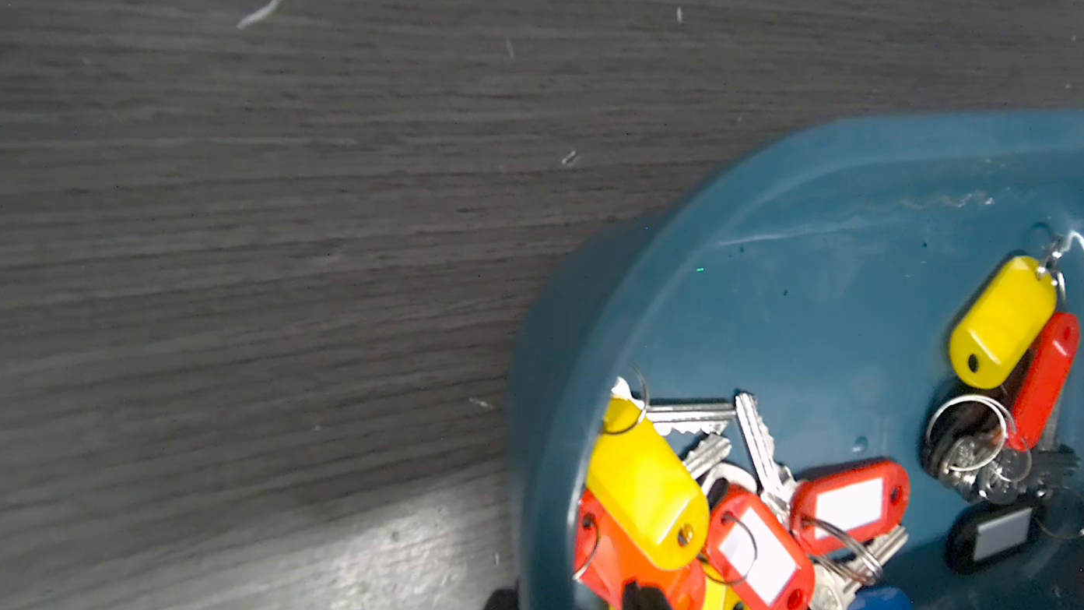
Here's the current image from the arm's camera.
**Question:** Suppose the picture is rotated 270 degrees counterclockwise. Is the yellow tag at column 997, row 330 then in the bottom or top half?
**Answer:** bottom

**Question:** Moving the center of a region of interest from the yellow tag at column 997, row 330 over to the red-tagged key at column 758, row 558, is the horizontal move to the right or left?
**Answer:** left

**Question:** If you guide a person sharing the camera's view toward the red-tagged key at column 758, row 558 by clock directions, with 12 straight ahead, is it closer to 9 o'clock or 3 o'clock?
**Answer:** 3 o'clock

